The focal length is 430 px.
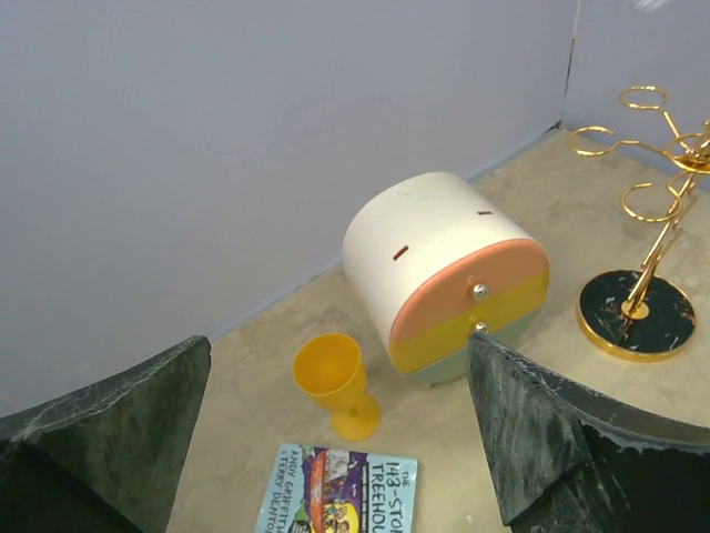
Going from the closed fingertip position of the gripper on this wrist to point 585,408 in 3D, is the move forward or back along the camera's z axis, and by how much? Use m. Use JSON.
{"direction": "back", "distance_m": 0.067}

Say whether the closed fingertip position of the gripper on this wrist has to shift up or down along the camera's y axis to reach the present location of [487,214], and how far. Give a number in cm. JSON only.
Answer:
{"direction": "up", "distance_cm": 9.1}

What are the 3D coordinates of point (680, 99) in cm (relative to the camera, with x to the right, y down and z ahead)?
(57.8, -30.8, 77.0)

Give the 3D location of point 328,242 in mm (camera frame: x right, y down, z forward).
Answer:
(-61, -53, 830)

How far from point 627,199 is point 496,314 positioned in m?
0.461

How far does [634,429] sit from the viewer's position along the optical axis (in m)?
0.066

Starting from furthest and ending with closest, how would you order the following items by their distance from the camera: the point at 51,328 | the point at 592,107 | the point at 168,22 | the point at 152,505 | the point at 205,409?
the point at 592,107, the point at 205,409, the point at 51,328, the point at 168,22, the point at 152,505

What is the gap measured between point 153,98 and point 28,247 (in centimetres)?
25.2

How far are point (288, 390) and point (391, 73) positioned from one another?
0.539 m

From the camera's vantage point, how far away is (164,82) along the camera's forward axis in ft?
1.752

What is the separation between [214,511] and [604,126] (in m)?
1.035

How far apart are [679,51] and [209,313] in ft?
3.067

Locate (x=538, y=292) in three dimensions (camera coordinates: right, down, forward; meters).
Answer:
(0.232, 0.029, 0.560)

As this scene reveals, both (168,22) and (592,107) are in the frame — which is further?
(592,107)

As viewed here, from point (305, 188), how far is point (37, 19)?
397 millimetres

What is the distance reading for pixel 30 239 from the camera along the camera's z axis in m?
0.548

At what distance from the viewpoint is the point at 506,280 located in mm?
512

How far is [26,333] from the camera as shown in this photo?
2.008ft

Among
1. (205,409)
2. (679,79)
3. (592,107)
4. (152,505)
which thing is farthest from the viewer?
(592,107)

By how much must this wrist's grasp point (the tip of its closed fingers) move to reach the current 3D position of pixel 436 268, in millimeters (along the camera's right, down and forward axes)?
(90, -27, 321)

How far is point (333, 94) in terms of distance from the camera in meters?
0.668

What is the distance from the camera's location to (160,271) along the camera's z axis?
0.672 meters

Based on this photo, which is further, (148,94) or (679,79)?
(679,79)

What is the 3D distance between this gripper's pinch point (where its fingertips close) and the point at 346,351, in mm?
414

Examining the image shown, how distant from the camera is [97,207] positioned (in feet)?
1.874

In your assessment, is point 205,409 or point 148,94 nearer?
point 148,94

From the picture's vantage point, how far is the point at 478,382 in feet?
0.439
